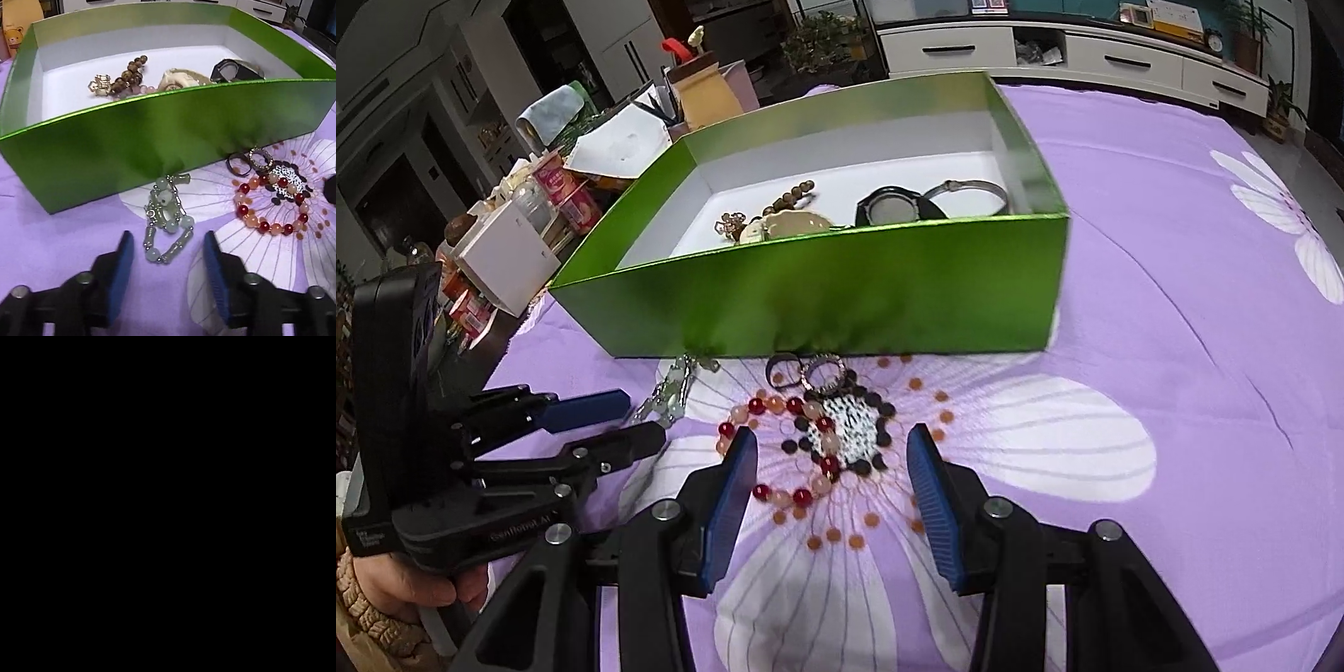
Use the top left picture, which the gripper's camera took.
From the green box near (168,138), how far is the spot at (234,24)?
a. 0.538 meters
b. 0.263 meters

b

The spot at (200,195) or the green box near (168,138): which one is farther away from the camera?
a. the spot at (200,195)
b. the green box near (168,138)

a

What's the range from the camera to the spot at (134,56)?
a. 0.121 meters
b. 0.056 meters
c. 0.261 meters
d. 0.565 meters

c

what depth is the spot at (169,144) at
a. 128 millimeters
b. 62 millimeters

a

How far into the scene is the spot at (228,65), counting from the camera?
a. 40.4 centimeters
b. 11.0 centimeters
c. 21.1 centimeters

c

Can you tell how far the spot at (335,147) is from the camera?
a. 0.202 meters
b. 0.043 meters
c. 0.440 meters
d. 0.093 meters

a

